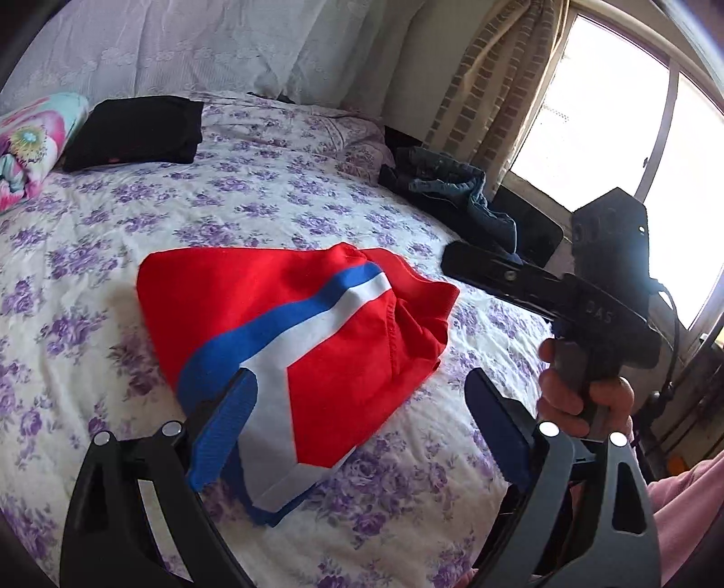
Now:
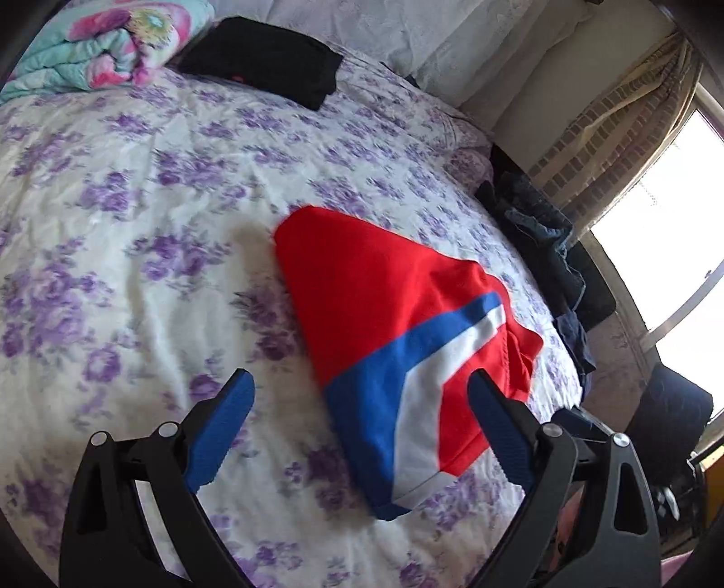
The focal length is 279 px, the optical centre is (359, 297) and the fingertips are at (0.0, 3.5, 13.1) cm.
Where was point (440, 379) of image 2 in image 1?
[283, 367]
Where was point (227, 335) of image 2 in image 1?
[107, 383]
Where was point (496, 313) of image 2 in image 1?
[373, 284]
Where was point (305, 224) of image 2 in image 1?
[148, 272]
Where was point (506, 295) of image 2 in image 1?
[400, 263]
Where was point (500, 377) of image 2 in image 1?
[383, 346]
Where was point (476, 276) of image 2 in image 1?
[339, 256]
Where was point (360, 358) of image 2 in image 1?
[196, 369]
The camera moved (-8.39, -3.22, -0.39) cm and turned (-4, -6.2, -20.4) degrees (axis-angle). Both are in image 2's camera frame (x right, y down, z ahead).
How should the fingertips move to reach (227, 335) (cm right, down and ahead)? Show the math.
In image 1: (107, 383)
Lens distortion: too large to triangulate
Depth: about 14.0 cm
Right of the camera: about -7.2 cm
Down from the camera: about 2.1 cm
From the fingertips = (right, down, depth) - fingertips = (-7.2, 2.1, 14.0) - (0.0, 3.5, 13.1) = (-7.2, -1.4, 0.9) cm
Between the fingers? no
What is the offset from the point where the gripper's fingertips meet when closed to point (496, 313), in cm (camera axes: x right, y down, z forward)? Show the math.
In image 1: (373, 284)
Lens distortion: too large to triangulate
Depth: about 23.3 cm
Right of the camera: about 12.6 cm
Down from the camera: about 1.5 cm
From the fingertips = (right, down, depth) - fingertips = (12.6, 1.5, 23.3) - (0.0, 3.5, 13.1) = (12.6, -2.0, 10.2) cm
Between the fingers? no
